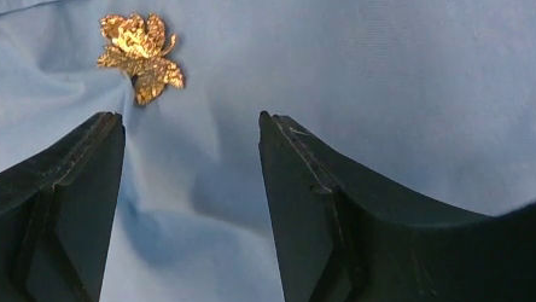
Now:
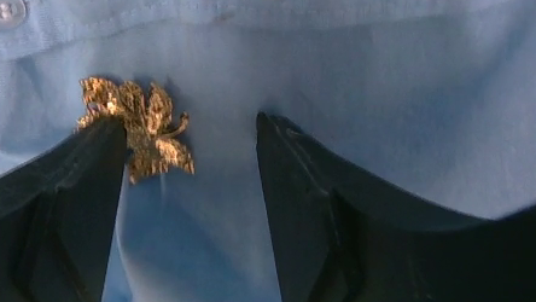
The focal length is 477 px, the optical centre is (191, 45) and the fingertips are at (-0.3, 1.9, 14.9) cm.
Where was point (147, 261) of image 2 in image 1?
[153, 169]
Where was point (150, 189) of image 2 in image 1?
[151, 110]
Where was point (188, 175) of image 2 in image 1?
[179, 89]
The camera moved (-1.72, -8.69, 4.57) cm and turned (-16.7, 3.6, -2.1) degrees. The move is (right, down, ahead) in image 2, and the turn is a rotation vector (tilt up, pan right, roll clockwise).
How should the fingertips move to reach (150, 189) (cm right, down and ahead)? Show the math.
Match in image 1: (151, 110)
Lens distortion: small
With the camera's turn undone = (151, 110) rotated by (16.7, -3.6, 2.1) degrees = (120, -32)
Disparity in y = -32 - 189 = -221 px
Pixels from centre = -32 - 45 = -77 px
Depth = (focal length × move down - pixels from centre × move ahead) / disparity = (477 × (-8.69) - (-77) × 4.57) / (-221) = (-4145.13 - (-351.89)) / (-221) = -3793.24 / (-221) = 17.2 cm
Right of the camera = (x - centre x) × depth / focal length = (150 - 191) × 17.2 / 477 = -1.5 cm
Down from the camera = (y - centre y) × depth / focal length = (189 - 45) × 17.2 / 477 = 5.2 cm
From the fingertips = (right, down, depth) - fingertips = (-1.5, 5.2, 17.2) - (-0.3, 1.9, 14.9) = (-1.2, 3.3, 2.3) cm
Between the fingers? no
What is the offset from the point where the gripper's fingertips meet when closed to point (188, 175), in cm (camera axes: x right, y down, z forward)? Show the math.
Match in image 1: (179, 89)
Lens distortion: small
With the camera's turn undone = (179, 89) rotated by (16.7, -3.6, 2.1) degrees = (149, -53)
Disparity in y = -53 - 175 = -228 px
Pixels from centre = -53 - 45 = -98 px
Depth = (focal length × move down - pixels from centre × move ahead) / disparity = (477 × (-8.69) - (-98) × 4.57) / (-228) = (-4145.13 - (-447.86)) / (-228) = -3697.27 / (-228) = 16.2 cm
Right of the camera = (x - centre x) × depth / focal length = (188 - 191) × 16.2 / 477 = -0.1 cm
Down from the camera = (y - centre y) × depth / focal length = (175 - 45) × 16.2 / 477 = 4.4 cm
From the fingertips = (right, down, depth) - fingertips = (-0.1, 4.4, 16.2) - (-0.3, 1.9, 14.9) = (0.2, 2.5, 1.3) cm
Between the fingers? no
